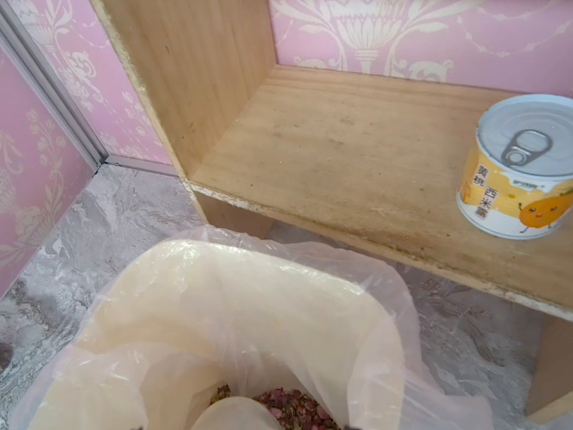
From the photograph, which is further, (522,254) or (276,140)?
(276,140)

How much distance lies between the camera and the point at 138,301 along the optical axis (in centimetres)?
26.0

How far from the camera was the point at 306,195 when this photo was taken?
34.8cm

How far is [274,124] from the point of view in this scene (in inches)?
16.33

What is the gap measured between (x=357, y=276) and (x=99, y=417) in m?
0.192

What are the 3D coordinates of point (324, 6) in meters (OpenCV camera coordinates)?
(0.037, -0.210, 0.424)

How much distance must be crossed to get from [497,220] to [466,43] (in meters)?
0.205

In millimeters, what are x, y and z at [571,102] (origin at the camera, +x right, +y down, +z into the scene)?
(189, -69, 279)

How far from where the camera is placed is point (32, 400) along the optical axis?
21.0 cm

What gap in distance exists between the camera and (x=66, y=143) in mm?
748

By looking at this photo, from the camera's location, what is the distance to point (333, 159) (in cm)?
36.9

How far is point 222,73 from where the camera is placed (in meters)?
0.391

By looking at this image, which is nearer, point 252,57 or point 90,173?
point 252,57

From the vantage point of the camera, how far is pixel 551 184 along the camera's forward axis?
250 mm

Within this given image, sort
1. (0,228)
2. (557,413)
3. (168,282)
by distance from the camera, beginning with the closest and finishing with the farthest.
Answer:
1. (168,282)
2. (557,413)
3. (0,228)

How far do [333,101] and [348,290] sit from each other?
0.247m

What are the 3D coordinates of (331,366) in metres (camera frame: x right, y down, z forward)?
(0.037, 0.122, 0.310)

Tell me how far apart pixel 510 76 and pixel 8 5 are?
738 mm

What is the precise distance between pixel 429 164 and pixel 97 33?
1.729 ft

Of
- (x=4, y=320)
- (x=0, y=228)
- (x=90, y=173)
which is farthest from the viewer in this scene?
(x=90, y=173)

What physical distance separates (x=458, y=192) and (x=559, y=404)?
0.699 ft

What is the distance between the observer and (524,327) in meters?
0.466
